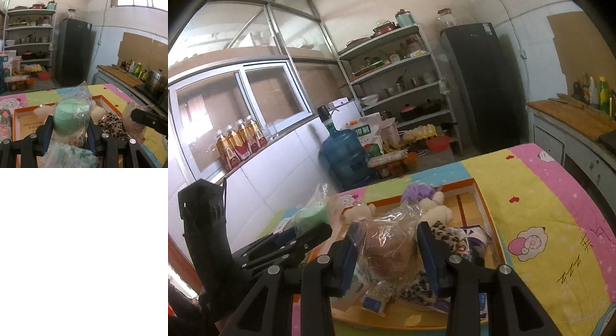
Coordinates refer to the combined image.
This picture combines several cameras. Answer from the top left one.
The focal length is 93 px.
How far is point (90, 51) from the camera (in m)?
1.976
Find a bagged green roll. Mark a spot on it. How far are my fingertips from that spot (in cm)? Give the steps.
Where the fingertips would meet: pixel (70, 118), depth ~ 13.1 cm
Bagged green roll: pixel (71, 119), depth ~ 8.8 cm
Forward = object depth - fingertip depth = 8.8 - 13.1 = -4.3 cm
Right of the fingertips ~ 0.1 cm
Down from the fingertips ~ -1.0 cm
Total distance = sqrt(forward**2 + right**2 + down**2) = sqrt((-4.3)**2 + 0.1**2 + (-1.0)**2) = 4.4 cm
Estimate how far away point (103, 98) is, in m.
0.326
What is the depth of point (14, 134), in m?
0.158
